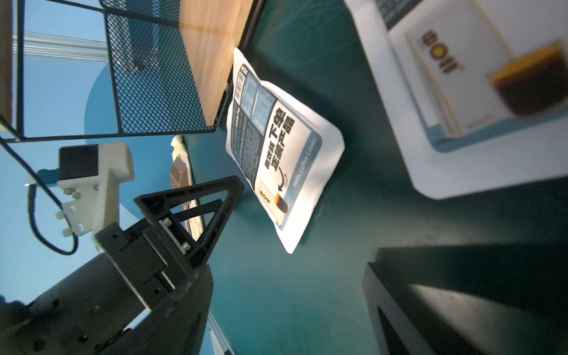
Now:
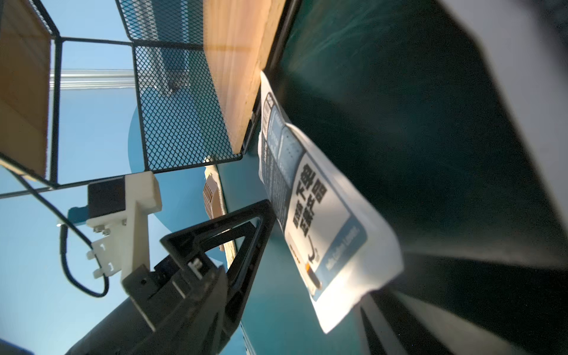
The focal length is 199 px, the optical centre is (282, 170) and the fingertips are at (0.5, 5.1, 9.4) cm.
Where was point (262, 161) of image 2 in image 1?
[232, 131]
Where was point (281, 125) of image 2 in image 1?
[256, 85]
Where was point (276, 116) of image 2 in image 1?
[251, 80]
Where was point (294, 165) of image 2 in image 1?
[267, 113]
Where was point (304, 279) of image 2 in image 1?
[273, 215]
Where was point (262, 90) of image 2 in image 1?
[235, 65]
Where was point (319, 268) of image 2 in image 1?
[288, 190]
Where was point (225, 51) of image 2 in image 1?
[202, 31]
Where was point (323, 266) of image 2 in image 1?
[291, 186]
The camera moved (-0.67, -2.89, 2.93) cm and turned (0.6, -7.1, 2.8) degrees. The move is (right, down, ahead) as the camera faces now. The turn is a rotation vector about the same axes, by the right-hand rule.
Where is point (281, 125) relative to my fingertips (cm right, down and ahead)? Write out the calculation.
In image 1: (256, 85)
Lens distortion: small, but non-square pixels can throw off triangulation
Estimated depth ≈ 11.3 cm
Right of the camera ≈ -0.1 cm
Down from the camera ≈ -2.4 cm
From the fingertips = (right, down, depth) − fingertips = (-0.1, -2.4, 11.3) − (0.5, 5.1, 9.4) = (-0.6, -7.5, 1.9) cm
Would the fingertips close on that exact spot? no
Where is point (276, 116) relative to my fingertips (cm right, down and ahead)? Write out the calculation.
In image 1: (251, 80)
Lens distortion: small, but non-square pixels can throw off triangulation
Estimated depth ≈ 11.8 cm
Right of the camera ≈ -0.4 cm
Down from the camera ≈ -3.0 cm
From the fingertips = (right, down, depth) − fingertips = (-0.4, -3.0, 11.8) − (0.5, 5.1, 9.4) = (-0.9, -8.1, 2.4) cm
Would the fingertips close on that exact spot? no
